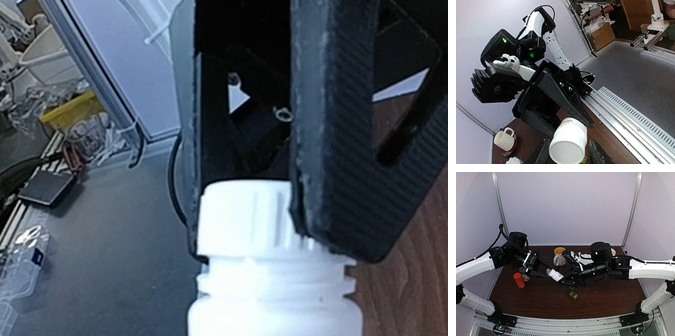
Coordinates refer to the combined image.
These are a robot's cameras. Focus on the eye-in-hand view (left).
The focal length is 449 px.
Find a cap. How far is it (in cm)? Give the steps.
Pixel: (246, 220)
Endpoints: (267, 257), (269, 181)
Span in pixels = √((269 - 267)² + (257 - 181)²) = 76 px
Real span ≈ 1.2 cm
Distance from the camera = focal length · real span / span in pixels = 449 · 1.2 / 76 = 7.1 cm
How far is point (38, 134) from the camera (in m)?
0.91
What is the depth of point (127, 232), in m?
0.60
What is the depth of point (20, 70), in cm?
111.0
